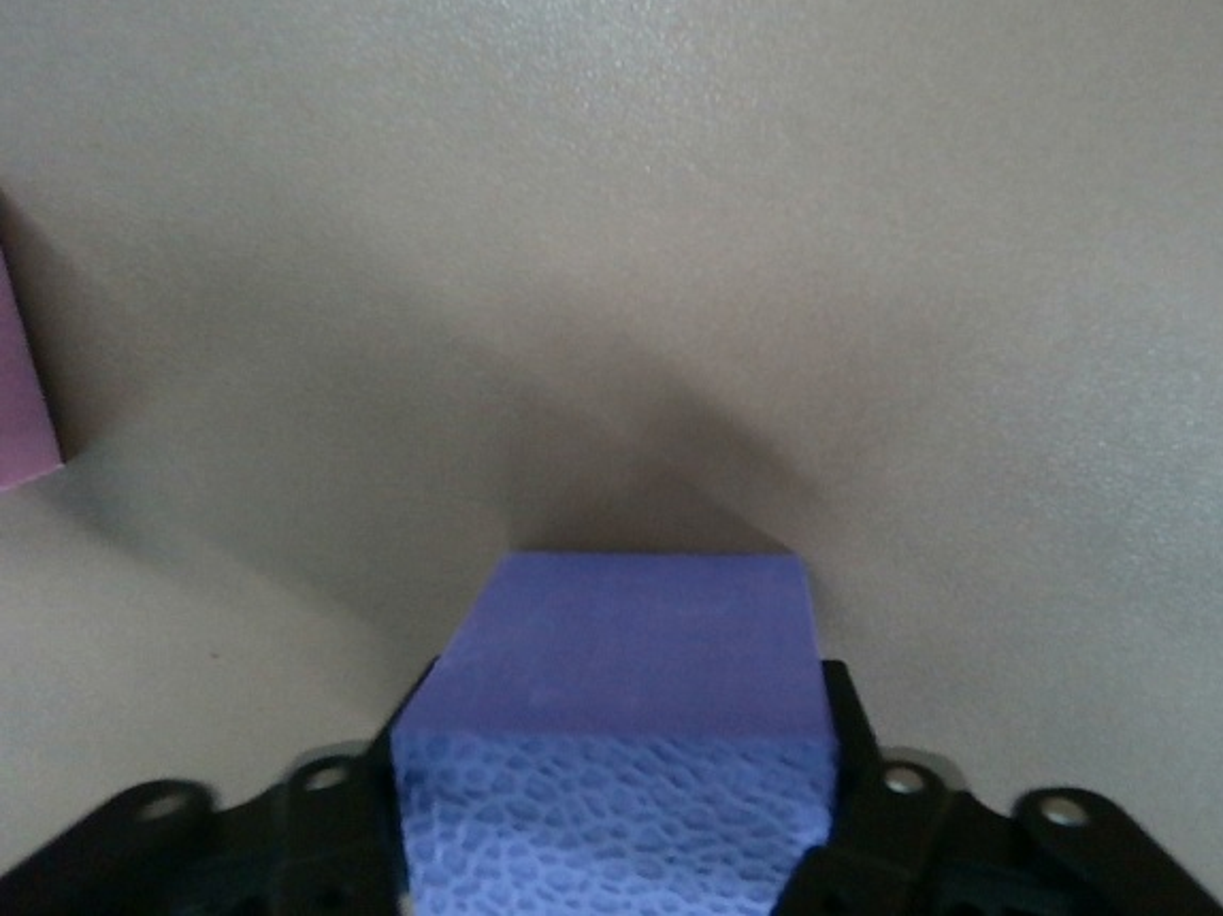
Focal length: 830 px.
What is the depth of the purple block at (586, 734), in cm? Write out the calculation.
Actual size ≈ 6.1 cm
Endpoints: (395, 734), (832, 734)
Size in pixels = 832 - 395 = 437 px
Depth = focal length * actual size / size in pixels = 830 * 6.1 / 437 = 11.6 cm
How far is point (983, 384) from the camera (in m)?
0.156
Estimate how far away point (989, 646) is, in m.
0.169
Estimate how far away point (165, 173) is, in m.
0.157
